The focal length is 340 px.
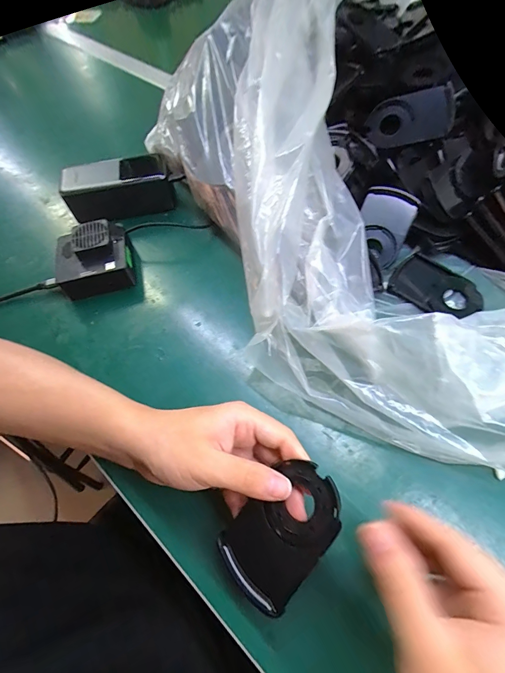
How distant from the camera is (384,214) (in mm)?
379

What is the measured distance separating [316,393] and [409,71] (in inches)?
16.72

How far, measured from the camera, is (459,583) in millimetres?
172

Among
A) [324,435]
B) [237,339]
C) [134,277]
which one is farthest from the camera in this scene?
[134,277]

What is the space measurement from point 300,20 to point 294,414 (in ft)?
1.426

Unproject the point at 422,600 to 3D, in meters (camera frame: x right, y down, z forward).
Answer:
(0.086, 0.134, 0.173)

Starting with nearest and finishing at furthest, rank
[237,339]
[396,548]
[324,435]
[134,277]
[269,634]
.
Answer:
[396,548] → [269,634] → [324,435] → [237,339] → [134,277]

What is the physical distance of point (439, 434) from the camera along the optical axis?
26.8 centimetres

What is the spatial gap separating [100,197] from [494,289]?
47.3cm

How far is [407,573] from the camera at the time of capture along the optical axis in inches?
7.05

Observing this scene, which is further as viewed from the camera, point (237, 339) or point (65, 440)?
point (237, 339)

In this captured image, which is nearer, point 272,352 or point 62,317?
point 272,352

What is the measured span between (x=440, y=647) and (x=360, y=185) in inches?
15.99

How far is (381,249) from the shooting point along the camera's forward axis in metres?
0.383

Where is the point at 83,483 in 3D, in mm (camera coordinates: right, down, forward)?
(-487, 423, 981)

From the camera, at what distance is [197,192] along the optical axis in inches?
16.38

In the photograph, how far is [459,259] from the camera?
378 millimetres

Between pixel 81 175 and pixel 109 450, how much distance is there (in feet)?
1.125

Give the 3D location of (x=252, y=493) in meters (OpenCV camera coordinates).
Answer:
(0.000, 0.101, 0.219)

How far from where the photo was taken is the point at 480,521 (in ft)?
0.859

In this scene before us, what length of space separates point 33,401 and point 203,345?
15.4 centimetres

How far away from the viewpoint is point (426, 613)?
0.170 meters

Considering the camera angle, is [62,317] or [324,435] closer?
[324,435]
